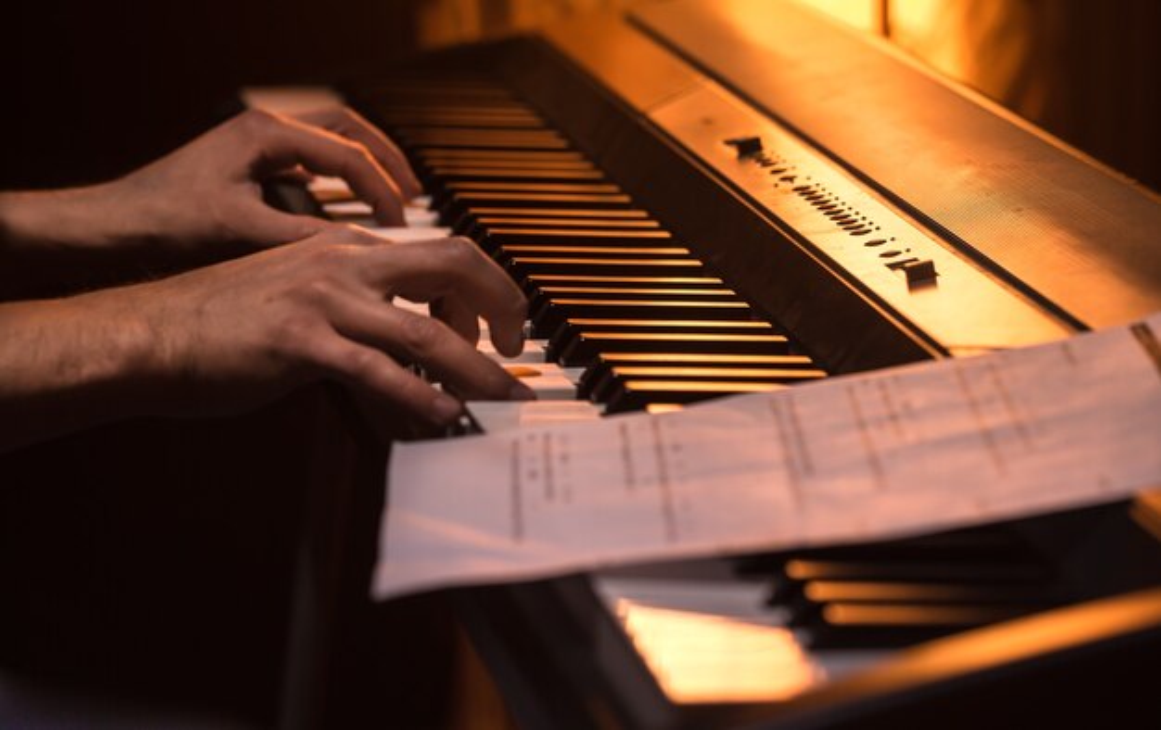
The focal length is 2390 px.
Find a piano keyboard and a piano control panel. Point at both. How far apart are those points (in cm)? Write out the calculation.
Piano keyboard: pixel (670, 360), depth ~ 107.0 cm
Piano control panel: pixel (854, 225), depth ~ 117.0 cm
Difference in the image plane ~ 11.5 cm
Depth difference = 117.0 - 107.0 = 10.0 cm
Total distance = sqrt(difference in the image plane**2 + depth difference**2) = sqrt(11.5**2 + 10.0**2) = 15.2 cm
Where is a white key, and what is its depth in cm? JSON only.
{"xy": [527, 412], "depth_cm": 102.9}
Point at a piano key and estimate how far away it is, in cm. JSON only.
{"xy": [924, 591], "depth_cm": 88.6}
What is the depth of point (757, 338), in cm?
110.3
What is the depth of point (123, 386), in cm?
113.1
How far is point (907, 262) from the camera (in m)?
1.109
